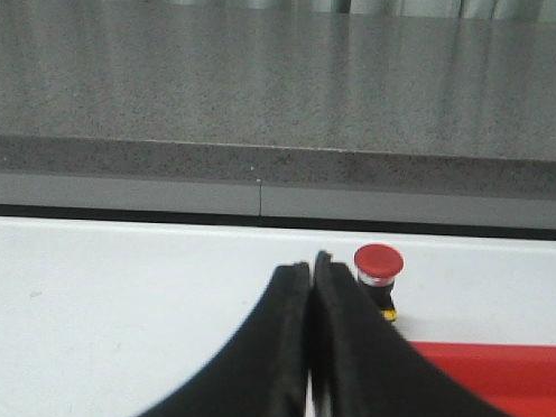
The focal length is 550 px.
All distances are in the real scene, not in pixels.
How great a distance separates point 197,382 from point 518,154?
1.745 ft

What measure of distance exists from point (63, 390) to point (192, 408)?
1.292 feet

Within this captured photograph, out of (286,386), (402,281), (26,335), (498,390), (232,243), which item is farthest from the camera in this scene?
(232,243)

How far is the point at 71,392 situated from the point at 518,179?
1.446 feet

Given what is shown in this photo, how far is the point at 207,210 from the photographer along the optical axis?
0.60m

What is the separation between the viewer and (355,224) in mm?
605

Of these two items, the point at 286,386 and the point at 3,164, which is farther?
the point at 3,164

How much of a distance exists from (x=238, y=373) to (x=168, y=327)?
412mm

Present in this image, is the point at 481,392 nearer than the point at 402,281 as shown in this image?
Yes

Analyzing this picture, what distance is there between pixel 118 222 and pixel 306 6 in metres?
0.70

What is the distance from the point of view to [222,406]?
7.0cm

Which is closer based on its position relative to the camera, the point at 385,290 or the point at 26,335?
the point at 385,290

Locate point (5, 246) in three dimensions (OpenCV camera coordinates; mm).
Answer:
(-270, 36, 570)

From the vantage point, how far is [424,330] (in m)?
0.47

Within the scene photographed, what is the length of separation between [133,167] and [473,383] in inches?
14.75

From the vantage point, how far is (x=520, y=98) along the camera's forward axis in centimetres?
67.5

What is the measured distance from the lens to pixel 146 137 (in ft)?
1.85

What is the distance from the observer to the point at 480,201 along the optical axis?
57.4 centimetres

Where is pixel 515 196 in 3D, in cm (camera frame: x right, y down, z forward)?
(24.6, -1.2, 56.0)

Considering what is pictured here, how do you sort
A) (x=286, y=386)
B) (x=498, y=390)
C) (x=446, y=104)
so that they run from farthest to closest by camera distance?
(x=446, y=104) > (x=498, y=390) > (x=286, y=386)

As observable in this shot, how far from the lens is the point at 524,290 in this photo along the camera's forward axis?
51.3 cm

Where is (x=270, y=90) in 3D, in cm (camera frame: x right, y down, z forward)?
(-0.9, -15.0, 69.1)

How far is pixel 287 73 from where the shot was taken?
74.9cm
